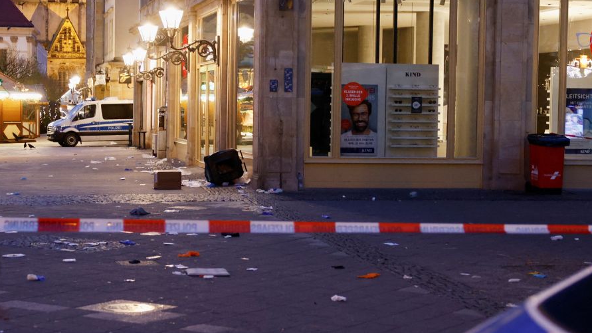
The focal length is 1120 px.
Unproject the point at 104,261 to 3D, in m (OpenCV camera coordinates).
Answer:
(-2.00, 0.99, 11.57)

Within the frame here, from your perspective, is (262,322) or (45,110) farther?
(45,110)

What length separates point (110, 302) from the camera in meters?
9.14

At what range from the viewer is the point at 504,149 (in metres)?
20.9

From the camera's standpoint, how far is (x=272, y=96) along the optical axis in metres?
20.1

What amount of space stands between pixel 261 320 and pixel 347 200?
406 inches

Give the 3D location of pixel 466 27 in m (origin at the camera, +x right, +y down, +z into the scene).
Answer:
(3.16, -2.58, 20.92)

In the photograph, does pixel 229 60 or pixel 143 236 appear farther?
pixel 229 60

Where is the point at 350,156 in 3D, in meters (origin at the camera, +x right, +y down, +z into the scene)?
(0.99, -0.18, 20.53)

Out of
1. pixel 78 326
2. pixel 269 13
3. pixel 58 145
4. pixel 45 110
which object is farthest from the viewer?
pixel 45 110

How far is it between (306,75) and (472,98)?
10.5ft

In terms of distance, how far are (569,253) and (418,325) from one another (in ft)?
15.6

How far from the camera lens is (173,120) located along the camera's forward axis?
31662 millimetres

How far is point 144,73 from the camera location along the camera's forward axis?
126 feet

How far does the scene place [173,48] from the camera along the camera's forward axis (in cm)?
2793

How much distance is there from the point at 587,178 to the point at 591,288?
1979cm

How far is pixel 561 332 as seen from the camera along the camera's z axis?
6.89ft

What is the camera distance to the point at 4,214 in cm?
1557

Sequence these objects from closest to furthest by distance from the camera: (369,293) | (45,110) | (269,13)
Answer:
(369,293), (269,13), (45,110)

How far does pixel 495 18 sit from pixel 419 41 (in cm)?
143

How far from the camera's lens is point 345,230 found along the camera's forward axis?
10.9m

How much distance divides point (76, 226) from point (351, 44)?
10.8 metres

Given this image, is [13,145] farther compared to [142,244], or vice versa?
[13,145]
